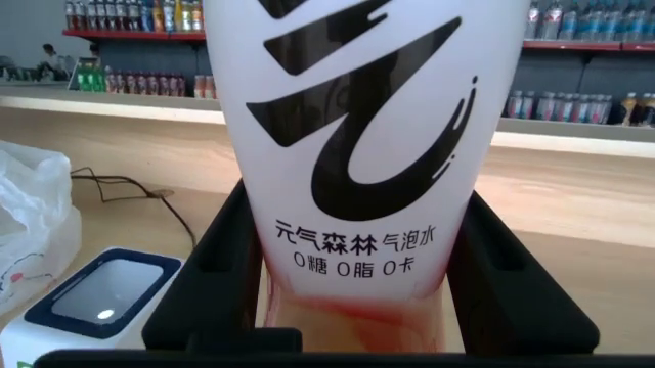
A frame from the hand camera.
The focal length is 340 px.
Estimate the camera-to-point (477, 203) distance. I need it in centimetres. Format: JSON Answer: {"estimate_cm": 10}
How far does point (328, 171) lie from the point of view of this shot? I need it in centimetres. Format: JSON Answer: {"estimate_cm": 7}
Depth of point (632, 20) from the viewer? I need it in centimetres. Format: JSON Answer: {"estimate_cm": 155}
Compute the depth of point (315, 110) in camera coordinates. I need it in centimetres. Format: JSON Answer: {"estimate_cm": 6}
